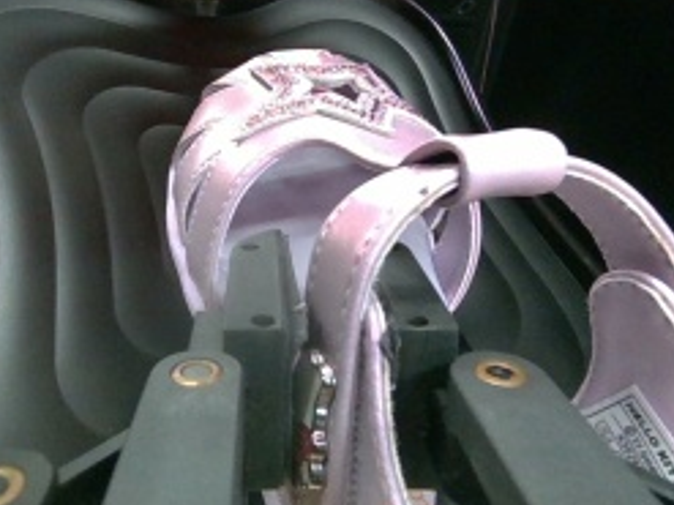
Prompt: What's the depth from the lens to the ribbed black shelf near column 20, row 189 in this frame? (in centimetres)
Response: 20.6 centimetres

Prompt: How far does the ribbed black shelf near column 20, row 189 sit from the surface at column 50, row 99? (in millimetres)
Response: 48 millimetres

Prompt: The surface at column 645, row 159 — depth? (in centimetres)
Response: 127.3 centimetres

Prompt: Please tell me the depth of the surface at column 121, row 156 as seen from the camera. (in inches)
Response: 9.1 inches

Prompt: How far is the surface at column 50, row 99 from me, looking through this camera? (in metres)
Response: 0.232 metres

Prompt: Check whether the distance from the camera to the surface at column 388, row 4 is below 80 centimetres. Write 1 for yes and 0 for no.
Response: 1

